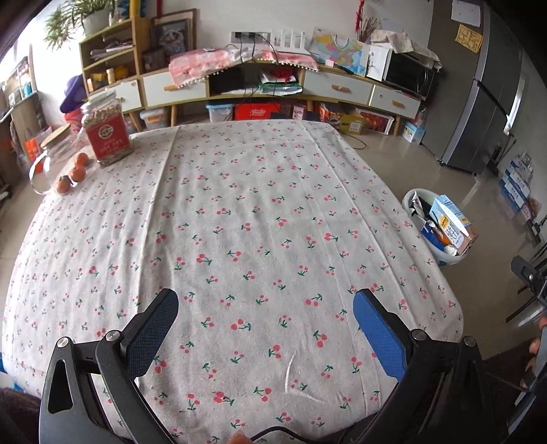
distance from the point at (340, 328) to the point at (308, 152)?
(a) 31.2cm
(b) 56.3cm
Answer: a
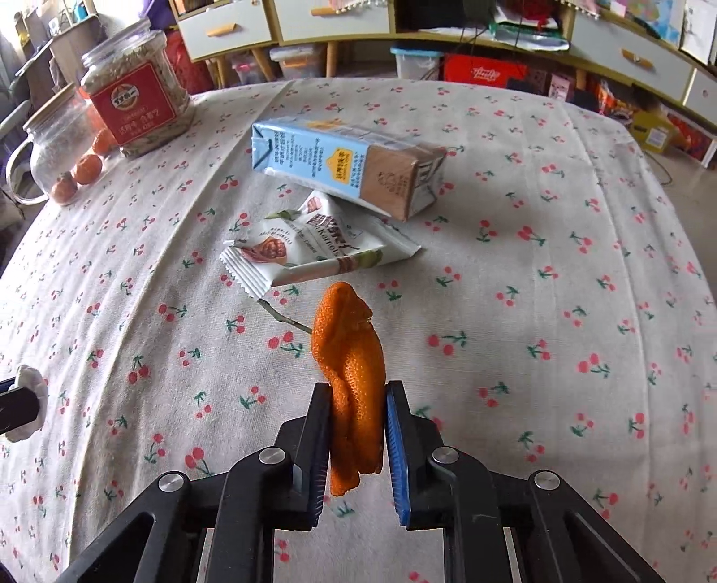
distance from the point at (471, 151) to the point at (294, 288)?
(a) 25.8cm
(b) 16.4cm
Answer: b
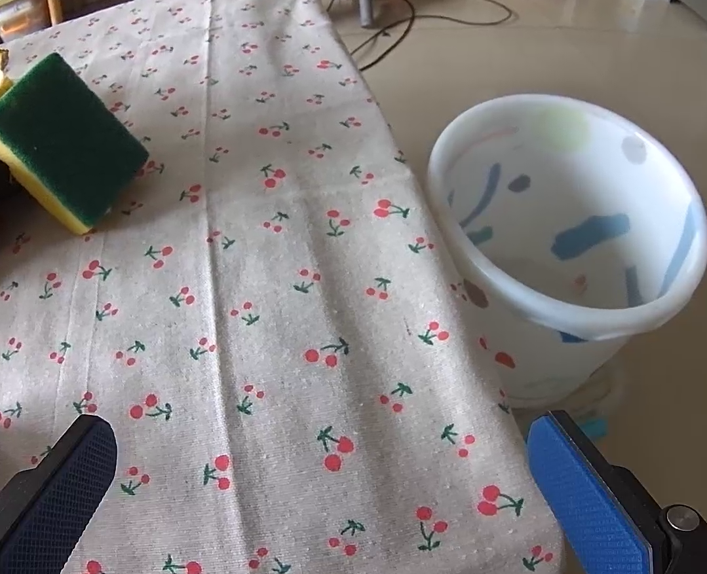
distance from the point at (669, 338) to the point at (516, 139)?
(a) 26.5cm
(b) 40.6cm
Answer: b
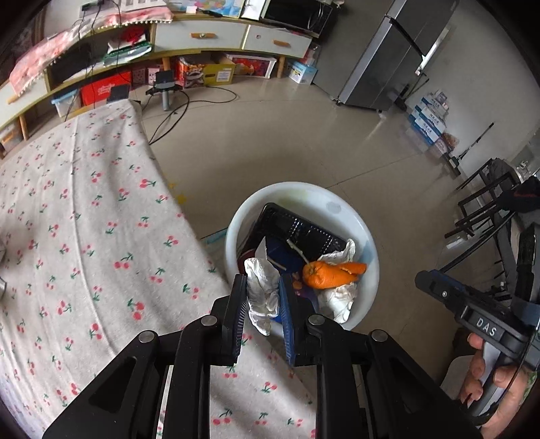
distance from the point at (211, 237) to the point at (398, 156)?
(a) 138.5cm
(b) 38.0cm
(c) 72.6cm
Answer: a
